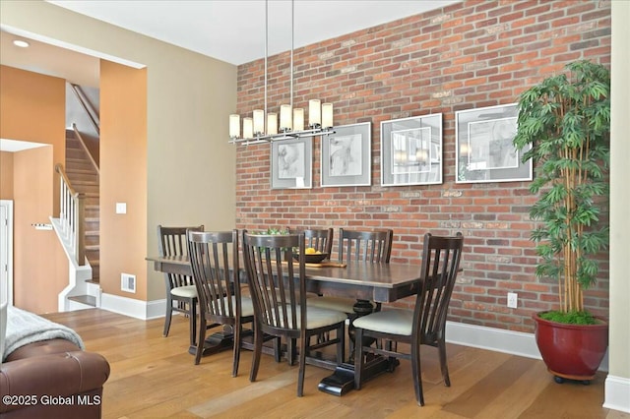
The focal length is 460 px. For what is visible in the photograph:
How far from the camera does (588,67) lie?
3051 mm

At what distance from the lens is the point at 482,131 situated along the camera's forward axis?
3.79m

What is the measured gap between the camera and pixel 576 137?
116 inches

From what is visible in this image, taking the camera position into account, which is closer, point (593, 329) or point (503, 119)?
point (593, 329)

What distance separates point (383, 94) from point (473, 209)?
142 centimetres

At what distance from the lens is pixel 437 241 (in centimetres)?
265

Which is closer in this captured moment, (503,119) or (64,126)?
(503,119)

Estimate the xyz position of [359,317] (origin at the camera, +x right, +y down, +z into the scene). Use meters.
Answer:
(0.31, 0.74, 3.17)

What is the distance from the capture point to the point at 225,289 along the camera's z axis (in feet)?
11.1

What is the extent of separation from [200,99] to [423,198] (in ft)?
9.32

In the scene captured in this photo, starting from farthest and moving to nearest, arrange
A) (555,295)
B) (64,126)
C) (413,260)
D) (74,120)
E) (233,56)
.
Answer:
1. (74,120)
2. (64,126)
3. (233,56)
4. (413,260)
5. (555,295)

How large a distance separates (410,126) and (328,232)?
4.06 feet

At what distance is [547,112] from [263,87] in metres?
3.32

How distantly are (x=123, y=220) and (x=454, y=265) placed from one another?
12.1 ft

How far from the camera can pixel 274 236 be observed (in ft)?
8.93

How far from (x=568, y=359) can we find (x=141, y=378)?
109 inches

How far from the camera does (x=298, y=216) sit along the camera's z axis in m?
5.14

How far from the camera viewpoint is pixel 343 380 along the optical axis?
114 inches

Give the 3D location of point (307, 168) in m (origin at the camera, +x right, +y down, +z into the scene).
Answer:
(-0.08, -0.44, 5.04)

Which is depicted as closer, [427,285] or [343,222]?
[427,285]

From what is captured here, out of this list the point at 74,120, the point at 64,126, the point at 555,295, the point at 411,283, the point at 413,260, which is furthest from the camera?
the point at 74,120

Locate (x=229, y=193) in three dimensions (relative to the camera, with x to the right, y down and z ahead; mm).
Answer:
(-1054, -201, 5750)

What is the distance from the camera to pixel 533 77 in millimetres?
3619
